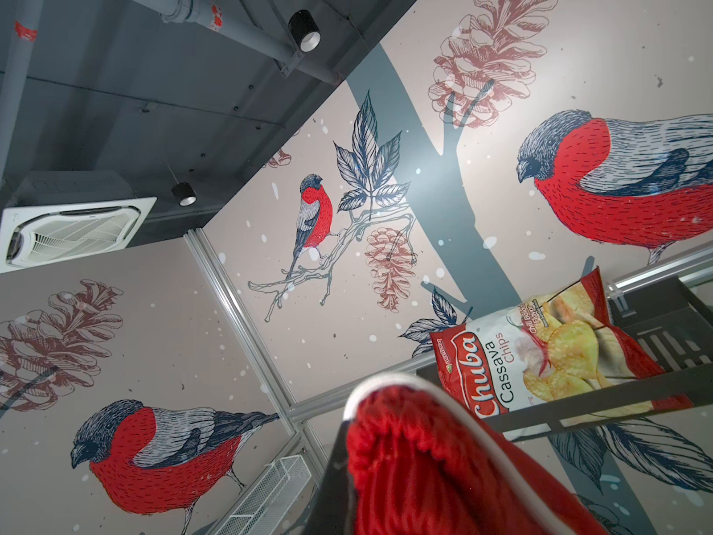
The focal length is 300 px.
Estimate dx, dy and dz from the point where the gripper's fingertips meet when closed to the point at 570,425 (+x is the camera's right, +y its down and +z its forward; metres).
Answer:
(0.277, 0.143, 0.288)

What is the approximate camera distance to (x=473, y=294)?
56.1 centimetres

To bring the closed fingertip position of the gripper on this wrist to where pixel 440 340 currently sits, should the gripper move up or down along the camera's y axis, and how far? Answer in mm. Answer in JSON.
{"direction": "down", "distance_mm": 72}

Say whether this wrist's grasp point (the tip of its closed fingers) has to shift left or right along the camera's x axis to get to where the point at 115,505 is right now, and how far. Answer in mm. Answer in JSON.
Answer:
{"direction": "left", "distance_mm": 408}

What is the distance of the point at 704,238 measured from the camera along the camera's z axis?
0.397m

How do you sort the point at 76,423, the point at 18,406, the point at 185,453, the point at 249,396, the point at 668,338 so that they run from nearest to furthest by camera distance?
the point at 668,338 < the point at 18,406 < the point at 76,423 < the point at 185,453 < the point at 249,396

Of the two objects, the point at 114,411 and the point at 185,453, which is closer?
the point at 114,411

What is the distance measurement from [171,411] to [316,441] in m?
0.365

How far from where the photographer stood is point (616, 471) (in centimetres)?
51.3

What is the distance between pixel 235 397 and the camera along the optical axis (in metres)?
0.746

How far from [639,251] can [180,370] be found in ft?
2.896

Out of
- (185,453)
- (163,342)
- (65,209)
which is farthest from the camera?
(65,209)

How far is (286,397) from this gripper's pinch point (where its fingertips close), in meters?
0.792

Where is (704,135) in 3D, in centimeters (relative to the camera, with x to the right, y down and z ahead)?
(45.4, -16.1, 37.3)

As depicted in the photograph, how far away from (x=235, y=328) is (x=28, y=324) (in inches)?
14.75

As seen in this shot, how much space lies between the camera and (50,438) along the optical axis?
505 millimetres

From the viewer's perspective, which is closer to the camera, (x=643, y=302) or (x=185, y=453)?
(x=643, y=302)

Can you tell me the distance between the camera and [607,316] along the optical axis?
0.383 m

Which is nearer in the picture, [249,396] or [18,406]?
[18,406]

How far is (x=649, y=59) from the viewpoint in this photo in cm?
38.1

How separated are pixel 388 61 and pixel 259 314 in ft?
2.058

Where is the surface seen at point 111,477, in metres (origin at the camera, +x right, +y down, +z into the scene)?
(-0.423, 0.339, 0.537)

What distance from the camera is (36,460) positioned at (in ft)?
1.590

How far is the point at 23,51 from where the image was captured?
1.353m

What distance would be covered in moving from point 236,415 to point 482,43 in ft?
2.833

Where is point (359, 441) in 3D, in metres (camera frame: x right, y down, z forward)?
(0.001, 0.044, 0.083)

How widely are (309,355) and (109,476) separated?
0.407 m
